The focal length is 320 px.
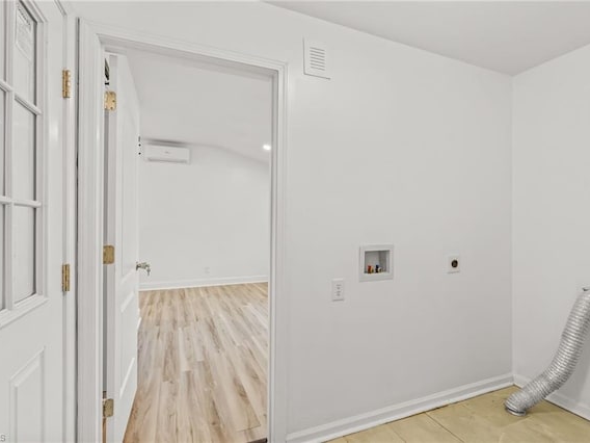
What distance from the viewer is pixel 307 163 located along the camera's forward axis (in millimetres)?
1808

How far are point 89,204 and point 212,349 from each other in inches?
88.1

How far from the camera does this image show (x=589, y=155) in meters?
2.10

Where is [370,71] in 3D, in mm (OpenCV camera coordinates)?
(461, -918, 1979)

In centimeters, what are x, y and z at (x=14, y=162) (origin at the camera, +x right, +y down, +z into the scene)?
(-86, -18, 99)

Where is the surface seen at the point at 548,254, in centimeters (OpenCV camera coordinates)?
(181, 23, 231)

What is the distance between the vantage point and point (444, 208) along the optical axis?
2.23 metres

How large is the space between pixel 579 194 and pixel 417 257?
3.77ft

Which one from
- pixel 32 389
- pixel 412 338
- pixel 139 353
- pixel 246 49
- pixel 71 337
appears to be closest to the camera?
pixel 32 389

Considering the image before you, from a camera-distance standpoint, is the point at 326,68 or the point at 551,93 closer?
the point at 326,68

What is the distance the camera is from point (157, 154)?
18.3 ft

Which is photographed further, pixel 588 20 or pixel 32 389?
pixel 588 20

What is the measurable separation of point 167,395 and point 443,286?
211 centimetres

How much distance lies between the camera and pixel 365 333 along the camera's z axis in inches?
77.5

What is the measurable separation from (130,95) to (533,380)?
3.23m

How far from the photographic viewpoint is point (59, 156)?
1.27 metres

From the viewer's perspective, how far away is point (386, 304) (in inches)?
80.3

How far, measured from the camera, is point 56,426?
1.24 m

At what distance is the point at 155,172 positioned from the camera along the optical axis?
571cm

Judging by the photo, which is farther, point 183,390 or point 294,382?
point 183,390

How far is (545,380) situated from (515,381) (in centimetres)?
49

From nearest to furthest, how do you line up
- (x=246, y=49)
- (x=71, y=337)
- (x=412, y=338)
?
(x=71, y=337)
(x=246, y=49)
(x=412, y=338)

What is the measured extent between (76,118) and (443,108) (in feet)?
7.08
